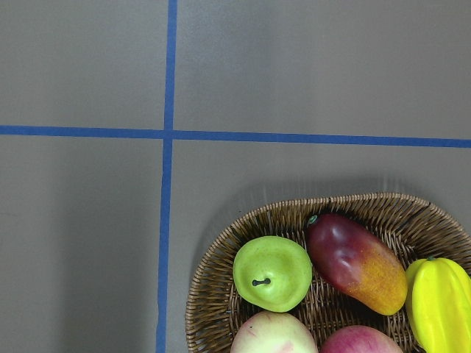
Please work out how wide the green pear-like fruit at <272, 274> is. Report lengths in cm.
7.4 centimeters
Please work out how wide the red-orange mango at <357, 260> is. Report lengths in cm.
6.1 centimeters
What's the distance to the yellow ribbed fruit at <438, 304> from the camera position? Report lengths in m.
0.314 meters
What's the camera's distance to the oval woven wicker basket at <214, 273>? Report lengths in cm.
34.3 centimeters
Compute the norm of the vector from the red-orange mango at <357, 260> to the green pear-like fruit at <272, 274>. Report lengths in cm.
8.1 centimeters
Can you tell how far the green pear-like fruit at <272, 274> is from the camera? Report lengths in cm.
30.1 centimeters
